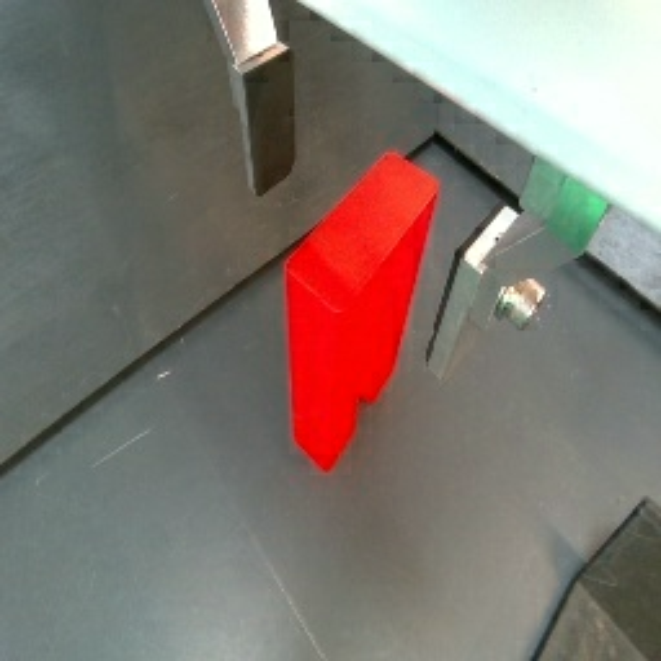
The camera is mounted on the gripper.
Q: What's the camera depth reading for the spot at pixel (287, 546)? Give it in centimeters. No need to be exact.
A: ~19 cm.
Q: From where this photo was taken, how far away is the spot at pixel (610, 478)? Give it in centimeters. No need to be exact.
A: ~21 cm.
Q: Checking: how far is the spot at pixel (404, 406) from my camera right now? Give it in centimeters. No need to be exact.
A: ~23 cm.
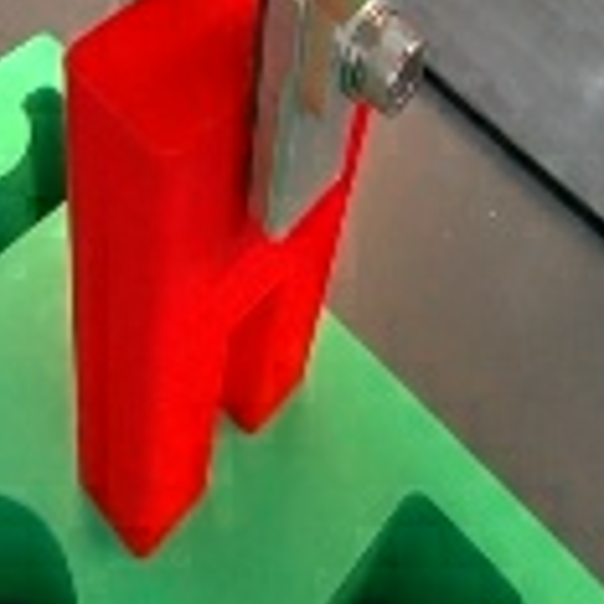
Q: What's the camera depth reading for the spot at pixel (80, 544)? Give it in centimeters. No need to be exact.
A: ~19 cm.
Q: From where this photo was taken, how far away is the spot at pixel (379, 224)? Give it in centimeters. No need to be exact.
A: ~33 cm.
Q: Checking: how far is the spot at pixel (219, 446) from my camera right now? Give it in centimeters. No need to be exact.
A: ~21 cm.
